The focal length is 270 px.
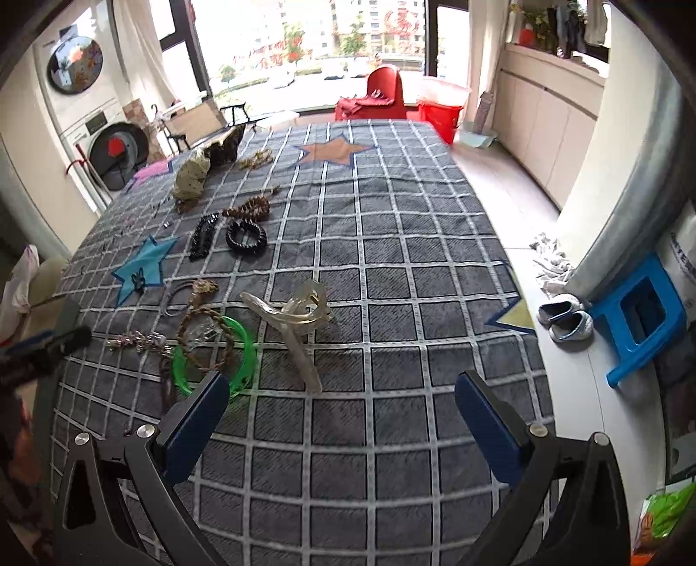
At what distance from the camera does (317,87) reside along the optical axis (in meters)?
1.599

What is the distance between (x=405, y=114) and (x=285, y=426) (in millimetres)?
1785

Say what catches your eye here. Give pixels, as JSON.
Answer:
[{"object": "blue stool", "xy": [640, 316]}, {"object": "green bangle", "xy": [213, 355]}]

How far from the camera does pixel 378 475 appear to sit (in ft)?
0.482

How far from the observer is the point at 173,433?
0.207ft

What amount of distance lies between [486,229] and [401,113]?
1535 millimetres

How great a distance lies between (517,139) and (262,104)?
1.898m

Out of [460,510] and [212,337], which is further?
[212,337]

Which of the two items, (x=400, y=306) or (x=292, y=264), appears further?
(x=292, y=264)

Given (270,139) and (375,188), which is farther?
(270,139)

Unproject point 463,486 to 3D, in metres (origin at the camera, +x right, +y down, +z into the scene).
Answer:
(0.082, 0.126, 0.132)

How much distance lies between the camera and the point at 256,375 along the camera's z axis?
196 mm

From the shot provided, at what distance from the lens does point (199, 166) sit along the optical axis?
1.131ft

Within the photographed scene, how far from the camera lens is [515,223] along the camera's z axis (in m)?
1.069

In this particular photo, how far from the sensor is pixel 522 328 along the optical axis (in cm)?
19.1

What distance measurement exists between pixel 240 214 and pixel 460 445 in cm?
32.5

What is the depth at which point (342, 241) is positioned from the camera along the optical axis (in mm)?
267

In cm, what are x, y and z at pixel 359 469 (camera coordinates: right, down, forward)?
(1.3, 11.4, 15.1)
